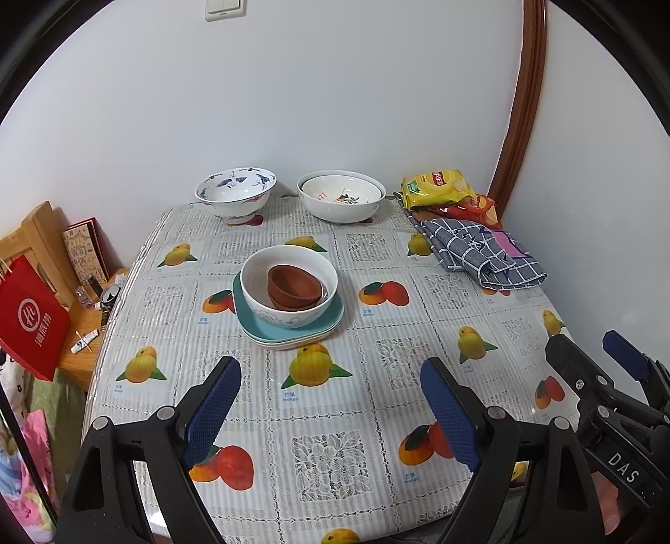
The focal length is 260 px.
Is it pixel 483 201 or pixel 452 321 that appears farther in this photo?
pixel 483 201

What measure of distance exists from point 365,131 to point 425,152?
0.596 feet

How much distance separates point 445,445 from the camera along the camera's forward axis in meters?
0.249

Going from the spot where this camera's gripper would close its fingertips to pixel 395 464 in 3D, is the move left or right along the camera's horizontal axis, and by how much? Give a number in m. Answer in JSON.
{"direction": "right", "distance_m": 0.073}

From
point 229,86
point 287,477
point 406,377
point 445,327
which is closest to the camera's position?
point 287,477

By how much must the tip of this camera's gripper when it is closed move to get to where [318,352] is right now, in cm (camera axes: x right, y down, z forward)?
(-1.6, 4.6, 20.1)

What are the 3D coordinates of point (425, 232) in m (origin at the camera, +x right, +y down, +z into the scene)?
(0.208, -0.130, 0.534)

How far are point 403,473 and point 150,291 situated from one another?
47.1cm

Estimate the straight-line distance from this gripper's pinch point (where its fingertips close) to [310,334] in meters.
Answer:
0.178

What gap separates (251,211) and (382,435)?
45.9 centimetres

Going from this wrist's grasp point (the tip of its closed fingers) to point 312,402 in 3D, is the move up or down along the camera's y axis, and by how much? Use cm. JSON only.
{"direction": "down", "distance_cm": 9.6}

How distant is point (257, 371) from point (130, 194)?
0.631 meters

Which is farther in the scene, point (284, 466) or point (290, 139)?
point (290, 139)

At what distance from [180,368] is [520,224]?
3.017 ft

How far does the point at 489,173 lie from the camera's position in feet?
2.141

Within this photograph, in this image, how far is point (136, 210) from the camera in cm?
55.6

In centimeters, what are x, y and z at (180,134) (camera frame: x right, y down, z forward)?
(-36.2, -37.7, 45.6)

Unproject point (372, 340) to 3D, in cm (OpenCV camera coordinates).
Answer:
(5.7, 6.9, 35.0)

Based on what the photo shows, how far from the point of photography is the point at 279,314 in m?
0.281

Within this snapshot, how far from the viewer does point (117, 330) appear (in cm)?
31.0

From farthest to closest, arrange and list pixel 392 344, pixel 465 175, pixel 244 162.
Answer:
pixel 465 175 → pixel 244 162 → pixel 392 344

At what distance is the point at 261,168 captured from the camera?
0.546 metres

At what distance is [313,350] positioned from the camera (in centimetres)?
33.3

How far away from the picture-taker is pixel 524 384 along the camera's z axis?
0.302 meters

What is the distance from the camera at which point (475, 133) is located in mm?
553

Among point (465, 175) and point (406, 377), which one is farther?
point (465, 175)

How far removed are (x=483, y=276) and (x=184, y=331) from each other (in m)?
0.517
